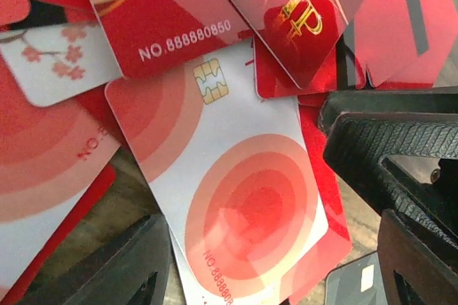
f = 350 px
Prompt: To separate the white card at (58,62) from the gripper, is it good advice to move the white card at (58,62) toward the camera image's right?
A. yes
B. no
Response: B.

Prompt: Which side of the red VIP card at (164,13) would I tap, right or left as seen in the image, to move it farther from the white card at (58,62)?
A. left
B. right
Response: A.

